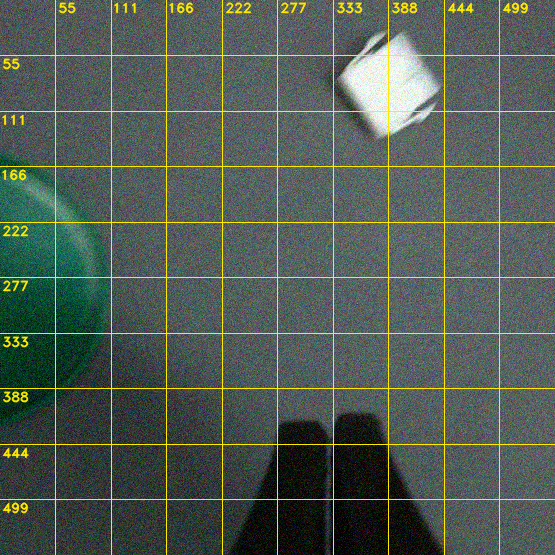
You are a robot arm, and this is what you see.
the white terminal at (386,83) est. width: 2.8 cm.
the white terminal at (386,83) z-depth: 26.2 cm.
